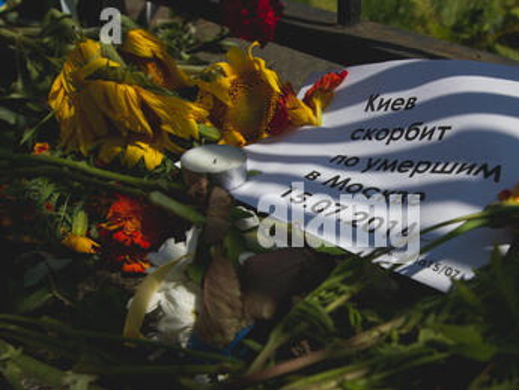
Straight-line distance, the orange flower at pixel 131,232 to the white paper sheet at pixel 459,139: 21.4 cm.
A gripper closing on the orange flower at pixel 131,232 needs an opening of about 4.6 cm.
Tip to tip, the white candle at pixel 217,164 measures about 3.9 cm.
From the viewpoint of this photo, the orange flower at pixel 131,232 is 39.8 cm away.
